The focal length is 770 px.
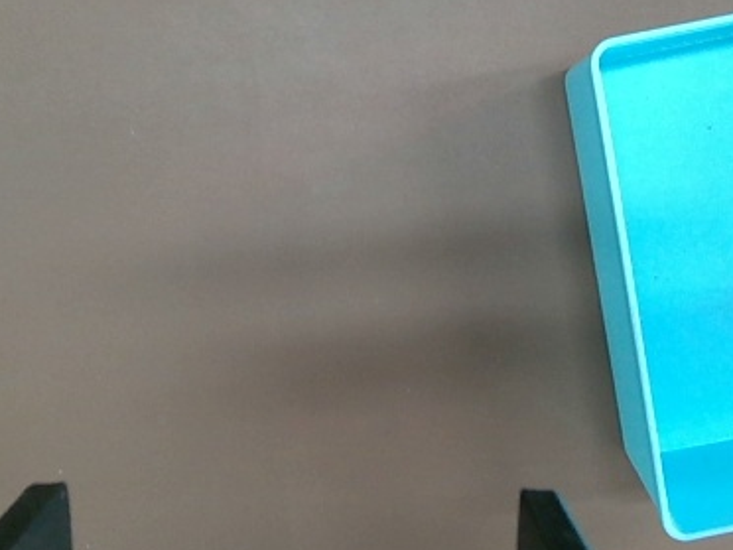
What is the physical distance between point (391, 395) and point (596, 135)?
0.24 meters

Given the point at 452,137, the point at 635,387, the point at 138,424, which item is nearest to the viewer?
the point at 635,387

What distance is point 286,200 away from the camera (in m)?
0.56

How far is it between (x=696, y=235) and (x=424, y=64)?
23.6 cm

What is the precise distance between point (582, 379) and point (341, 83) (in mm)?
284

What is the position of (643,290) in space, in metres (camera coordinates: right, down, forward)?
(0.205, 0.011, 0.569)

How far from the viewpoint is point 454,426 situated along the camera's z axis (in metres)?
0.59

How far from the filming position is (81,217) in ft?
1.84

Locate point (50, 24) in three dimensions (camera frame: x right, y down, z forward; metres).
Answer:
(-0.230, -0.182, 0.537)

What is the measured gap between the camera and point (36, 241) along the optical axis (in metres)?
0.56

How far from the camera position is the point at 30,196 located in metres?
0.56

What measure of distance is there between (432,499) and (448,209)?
224 millimetres

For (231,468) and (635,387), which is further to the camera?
(231,468)

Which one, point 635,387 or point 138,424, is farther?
point 138,424

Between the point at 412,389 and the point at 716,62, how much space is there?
1.065ft

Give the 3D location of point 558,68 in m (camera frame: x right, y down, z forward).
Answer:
(0.138, -0.149, 0.544)

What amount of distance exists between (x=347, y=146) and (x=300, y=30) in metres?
0.09

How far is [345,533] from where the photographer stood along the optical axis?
1.980 feet

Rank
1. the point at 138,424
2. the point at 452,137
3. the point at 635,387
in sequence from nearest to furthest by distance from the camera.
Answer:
1. the point at 635,387
2. the point at 452,137
3. the point at 138,424

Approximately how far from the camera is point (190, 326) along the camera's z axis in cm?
57.6

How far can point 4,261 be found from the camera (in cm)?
56.7

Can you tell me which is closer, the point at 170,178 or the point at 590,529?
the point at 170,178

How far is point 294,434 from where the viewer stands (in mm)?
590
